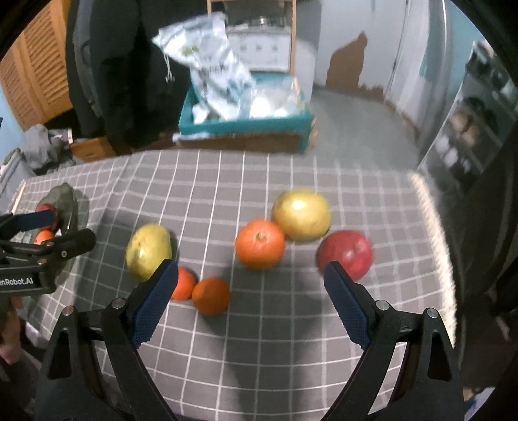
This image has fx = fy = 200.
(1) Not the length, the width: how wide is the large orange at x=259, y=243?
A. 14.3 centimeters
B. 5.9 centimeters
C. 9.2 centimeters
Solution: B
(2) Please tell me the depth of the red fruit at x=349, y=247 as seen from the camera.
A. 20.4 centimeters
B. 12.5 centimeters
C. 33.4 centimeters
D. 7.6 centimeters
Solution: A
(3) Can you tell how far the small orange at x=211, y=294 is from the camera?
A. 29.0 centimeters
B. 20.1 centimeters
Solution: B
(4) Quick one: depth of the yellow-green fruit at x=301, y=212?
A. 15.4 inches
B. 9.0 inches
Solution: B
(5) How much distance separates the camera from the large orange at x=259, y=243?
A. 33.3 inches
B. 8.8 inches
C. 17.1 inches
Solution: B
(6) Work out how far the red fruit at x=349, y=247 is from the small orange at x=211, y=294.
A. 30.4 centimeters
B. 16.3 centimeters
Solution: B
